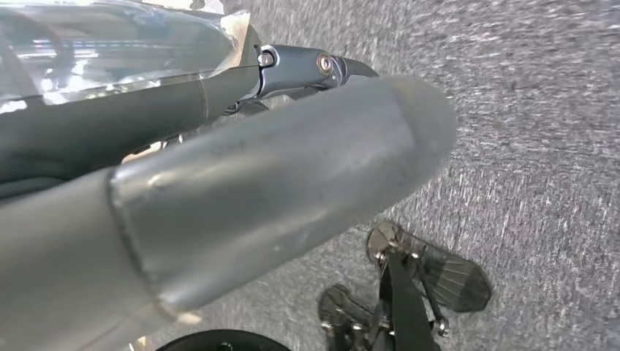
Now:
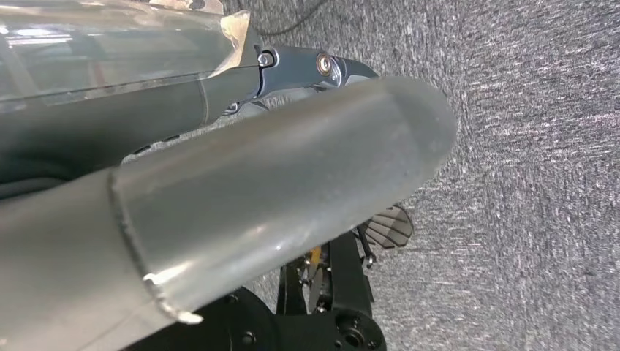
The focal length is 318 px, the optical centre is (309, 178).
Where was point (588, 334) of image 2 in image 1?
out of view
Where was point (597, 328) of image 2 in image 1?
out of view
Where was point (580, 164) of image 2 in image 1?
out of view
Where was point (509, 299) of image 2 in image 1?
out of view
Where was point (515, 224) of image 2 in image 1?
out of view
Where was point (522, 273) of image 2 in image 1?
out of view
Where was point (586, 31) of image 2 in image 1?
out of view
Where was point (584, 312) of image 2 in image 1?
out of view
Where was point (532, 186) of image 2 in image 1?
out of view
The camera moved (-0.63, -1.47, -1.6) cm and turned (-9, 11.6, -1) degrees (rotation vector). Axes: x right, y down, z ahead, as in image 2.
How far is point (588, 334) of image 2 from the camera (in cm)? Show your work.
In image 1: out of view, so can't triangulate
Depth by eye ≈ 19.9 cm
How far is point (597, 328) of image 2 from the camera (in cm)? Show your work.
In image 1: out of view, so can't triangulate
Depth by eye ≈ 19.5 cm
